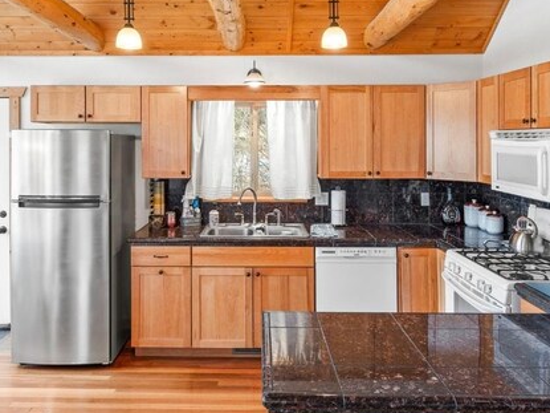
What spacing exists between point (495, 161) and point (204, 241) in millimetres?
2056

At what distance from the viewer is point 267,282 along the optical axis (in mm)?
4292

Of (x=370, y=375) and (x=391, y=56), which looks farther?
(x=391, y=56)

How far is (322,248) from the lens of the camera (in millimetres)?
4263

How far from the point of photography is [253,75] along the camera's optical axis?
4.18m

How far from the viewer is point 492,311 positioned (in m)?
3.03

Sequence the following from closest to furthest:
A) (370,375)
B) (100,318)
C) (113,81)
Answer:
(370,375) < (100,318) < (113,81)

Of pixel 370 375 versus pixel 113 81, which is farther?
pixel 113 81

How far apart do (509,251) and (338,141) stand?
159 cm

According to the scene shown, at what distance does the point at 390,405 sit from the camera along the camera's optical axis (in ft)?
4.86

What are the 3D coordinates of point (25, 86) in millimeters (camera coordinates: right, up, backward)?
(-2136, 1021, -4937)

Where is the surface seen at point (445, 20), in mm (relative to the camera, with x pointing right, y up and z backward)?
(1344, 1460, -4682)

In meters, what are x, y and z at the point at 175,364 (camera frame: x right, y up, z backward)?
(-0.74, -1.17, -4.25)

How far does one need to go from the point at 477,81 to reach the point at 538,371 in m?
2.95

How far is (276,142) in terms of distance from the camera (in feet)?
16.2

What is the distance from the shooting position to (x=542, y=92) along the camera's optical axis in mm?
3178

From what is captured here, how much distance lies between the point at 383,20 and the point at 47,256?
291 centimetres

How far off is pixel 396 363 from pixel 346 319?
49 cm

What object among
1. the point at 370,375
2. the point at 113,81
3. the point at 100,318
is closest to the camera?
the point at 370,375

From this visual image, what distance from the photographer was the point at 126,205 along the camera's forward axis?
4566 mm

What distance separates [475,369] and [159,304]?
2993 mm

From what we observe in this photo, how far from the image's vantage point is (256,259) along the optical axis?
4282mm

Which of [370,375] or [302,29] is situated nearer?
[370,375]
